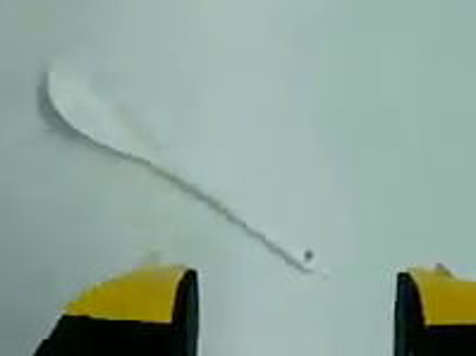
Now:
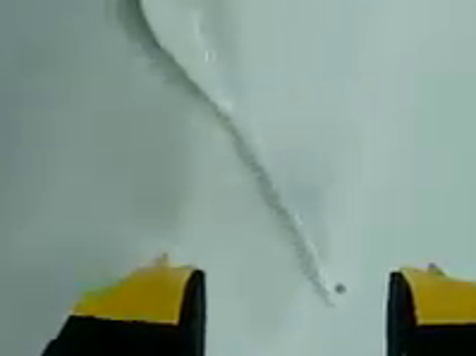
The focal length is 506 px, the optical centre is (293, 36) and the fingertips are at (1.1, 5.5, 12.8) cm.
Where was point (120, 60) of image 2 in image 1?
[54, 154]
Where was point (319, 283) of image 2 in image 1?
[292, 258]
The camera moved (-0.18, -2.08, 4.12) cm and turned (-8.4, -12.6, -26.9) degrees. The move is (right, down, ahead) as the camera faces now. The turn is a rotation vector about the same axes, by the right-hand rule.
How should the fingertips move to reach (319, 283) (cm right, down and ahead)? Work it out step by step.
In image 1: (292, 258)
Lens distortion: significant, but it mostly cancels in the depth
With the camera's turn undone = (292, 258) rotated by (8.4, 12.6, 26.9) degrees = (318, 179)
Parallax in y = 179 - 283 = -104 px
Pixels from centre = 179 - 36 = 143 px
Depth = (focal length * move down - pixels from centre * move ahead) / parallax = (506 * (-2.08) - 143 * 4.12) / (-104) = (-1052.48 - 589.16) / (-104) = -1641.64 / (-104) = 15.8 cm
Right of the camera: about 0.9 cm
Down from the camera: about 8.4 cm
From the fingertips = (right, down, depth) - fingertips = (0.9, 8.4, 15.8) - (1.1, 5.5, 12.8) = (-0.2, 2.9, 3.0) cm
Would the fingertips close on that exact spot? no
